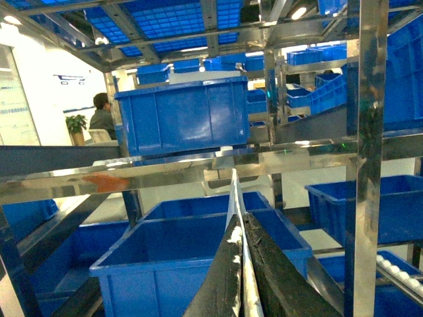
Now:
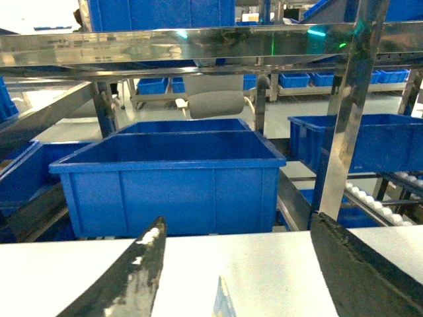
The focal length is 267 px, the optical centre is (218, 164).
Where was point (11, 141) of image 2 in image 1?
[53, 242]
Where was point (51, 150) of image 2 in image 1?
[80, 234]
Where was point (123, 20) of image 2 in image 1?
[153, 129]
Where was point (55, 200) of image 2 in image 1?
[88, 293]
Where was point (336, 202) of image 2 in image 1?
[369, 293]
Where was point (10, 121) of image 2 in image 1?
[52, 221]
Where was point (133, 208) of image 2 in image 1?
[168, 306]
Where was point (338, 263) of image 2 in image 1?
on the gripper
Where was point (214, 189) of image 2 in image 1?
hidden
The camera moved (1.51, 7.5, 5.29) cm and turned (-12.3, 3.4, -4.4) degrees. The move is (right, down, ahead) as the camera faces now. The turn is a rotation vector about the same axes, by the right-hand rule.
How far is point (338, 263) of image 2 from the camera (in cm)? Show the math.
Match in image 1: it moves with the camera, so can't triangulate
Depth: about 8.5 cm
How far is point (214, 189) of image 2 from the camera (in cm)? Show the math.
Match in image 1: hidden, so can't triangulate
Depth: about 53.7 cm
